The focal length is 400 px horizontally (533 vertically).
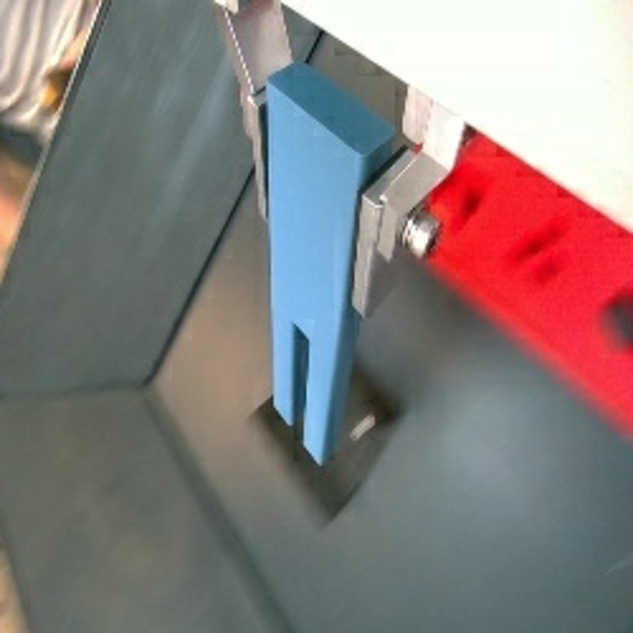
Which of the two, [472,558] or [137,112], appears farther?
[137,112]

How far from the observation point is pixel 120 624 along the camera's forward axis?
41.2 centimetres

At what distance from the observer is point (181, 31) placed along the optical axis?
0.445 meters

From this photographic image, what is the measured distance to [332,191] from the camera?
11.4 centimetres

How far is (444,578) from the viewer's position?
362 mm

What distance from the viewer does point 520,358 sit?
0.348m

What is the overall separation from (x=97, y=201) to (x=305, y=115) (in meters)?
0.460

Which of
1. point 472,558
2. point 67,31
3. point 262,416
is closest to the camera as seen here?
point 472,558

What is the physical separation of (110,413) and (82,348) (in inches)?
3.05

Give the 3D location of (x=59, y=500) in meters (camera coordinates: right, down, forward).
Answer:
(-0.314, 0.168, 0.469)

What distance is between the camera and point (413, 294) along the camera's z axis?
39.5 centimetres

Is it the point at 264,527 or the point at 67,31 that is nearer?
the point at 264,527

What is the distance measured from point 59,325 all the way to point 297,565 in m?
0.388

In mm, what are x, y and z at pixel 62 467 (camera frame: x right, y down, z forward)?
(-324, 144, 490)

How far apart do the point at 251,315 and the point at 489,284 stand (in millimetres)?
275

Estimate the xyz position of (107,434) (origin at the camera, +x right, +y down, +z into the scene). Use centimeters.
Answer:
(-27.9, 11.8, 51.8)

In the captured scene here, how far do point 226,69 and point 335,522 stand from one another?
1.325 feet

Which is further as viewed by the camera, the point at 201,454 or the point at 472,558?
the point at 201,454

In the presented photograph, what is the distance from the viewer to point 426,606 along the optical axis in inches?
14.44

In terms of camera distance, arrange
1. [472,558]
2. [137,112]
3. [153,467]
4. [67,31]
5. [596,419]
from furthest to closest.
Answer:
[67,31], [153,467], [137,112], [472,558], [596,419]

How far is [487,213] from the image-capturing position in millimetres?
323

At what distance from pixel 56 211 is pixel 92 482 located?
0.842 ft

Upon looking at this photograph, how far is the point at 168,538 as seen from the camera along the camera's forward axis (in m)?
0.459
